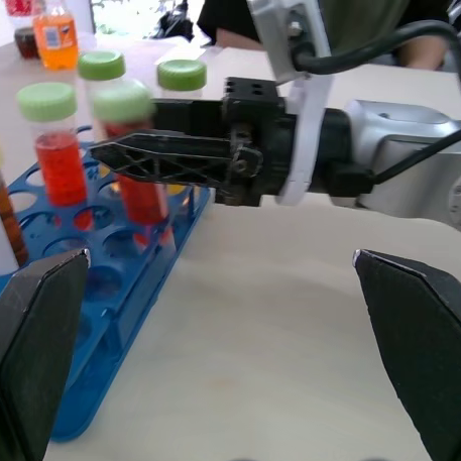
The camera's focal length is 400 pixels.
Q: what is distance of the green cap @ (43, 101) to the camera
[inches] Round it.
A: 9 inches
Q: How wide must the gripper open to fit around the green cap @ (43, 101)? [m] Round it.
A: 0.03 metres
